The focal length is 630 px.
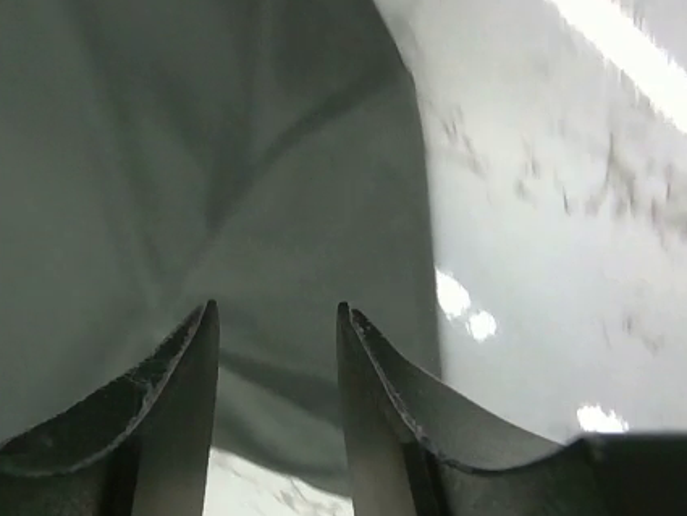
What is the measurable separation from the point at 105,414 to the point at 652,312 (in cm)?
20.3

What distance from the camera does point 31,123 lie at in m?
0.231

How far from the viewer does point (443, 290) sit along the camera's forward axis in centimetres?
23.9

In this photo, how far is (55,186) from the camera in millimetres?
243

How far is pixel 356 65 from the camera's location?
0.664ft

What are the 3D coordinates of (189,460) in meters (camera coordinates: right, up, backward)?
(-0.026, -0.034, -0.105)

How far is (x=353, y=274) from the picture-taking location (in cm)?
24.2

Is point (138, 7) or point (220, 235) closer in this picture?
point (138, 7)

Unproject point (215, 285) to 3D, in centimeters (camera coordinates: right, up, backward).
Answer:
(-5.2, -1.1, -25.4)

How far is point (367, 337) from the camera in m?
0.121

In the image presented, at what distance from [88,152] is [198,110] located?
0.165 ft

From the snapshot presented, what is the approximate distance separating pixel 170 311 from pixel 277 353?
49 millimetres

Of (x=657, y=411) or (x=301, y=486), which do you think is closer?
(x=657, y=411)

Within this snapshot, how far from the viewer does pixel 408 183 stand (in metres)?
0.221

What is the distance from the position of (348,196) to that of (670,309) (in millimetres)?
118

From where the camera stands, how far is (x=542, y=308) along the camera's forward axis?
236 mm

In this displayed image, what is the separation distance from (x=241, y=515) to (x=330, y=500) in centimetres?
5.0

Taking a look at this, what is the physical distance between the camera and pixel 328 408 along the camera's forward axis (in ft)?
0.902

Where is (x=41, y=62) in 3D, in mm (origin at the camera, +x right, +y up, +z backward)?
(-111, 72, -219)

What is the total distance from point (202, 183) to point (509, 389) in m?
0.143

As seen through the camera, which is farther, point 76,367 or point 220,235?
point 76,367

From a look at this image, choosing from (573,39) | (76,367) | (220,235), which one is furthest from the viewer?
(76,367)

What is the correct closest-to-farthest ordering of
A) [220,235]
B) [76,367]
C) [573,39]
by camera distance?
[573,39] < [220,235] < [76,367]
